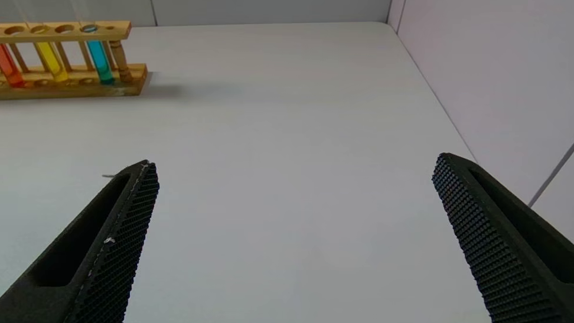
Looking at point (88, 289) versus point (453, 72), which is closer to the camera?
point (88, 289)

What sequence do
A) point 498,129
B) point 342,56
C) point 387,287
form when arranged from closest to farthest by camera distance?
point 387,287, point 498,129, point 342,56

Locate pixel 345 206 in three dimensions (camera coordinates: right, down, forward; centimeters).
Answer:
(5.7, 4.5, 38.0)

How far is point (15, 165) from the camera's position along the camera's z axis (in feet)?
1.269

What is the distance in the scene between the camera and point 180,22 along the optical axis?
2.406ft

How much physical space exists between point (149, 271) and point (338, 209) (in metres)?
0.182

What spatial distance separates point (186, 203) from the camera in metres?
0.366

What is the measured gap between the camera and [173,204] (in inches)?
14.35

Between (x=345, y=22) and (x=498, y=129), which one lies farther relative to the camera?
(x=345, y=22)

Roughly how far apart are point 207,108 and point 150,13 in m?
0.322

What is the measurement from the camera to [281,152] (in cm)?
44.5

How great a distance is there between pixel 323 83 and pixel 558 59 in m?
0.300

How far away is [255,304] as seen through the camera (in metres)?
0.280

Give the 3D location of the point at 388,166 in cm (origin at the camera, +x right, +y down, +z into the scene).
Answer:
(11.2, 0.6, 43.5)

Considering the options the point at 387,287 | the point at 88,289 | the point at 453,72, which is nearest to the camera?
the point at 88,289

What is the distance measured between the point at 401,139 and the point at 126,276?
430 mm

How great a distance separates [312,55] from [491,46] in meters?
0.288

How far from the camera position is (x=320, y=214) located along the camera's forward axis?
368 mm

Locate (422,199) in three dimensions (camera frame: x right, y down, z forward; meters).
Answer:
(0.137, 0.039, 0.395)

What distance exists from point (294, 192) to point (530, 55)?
257 millimetres

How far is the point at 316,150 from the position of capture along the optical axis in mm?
451

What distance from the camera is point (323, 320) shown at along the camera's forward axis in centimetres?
27.6
